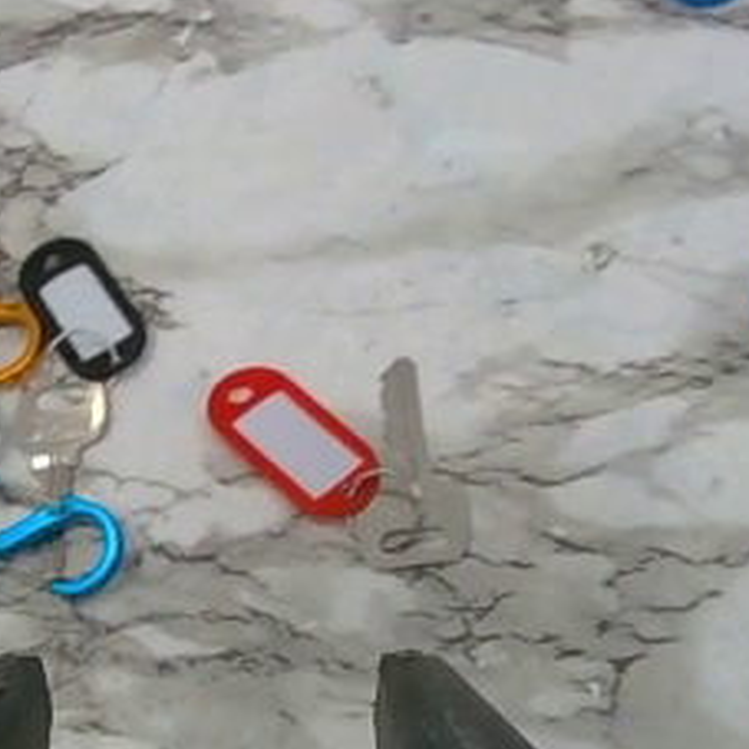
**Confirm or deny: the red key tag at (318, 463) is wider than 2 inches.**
nope

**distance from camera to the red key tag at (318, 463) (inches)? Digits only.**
11.5

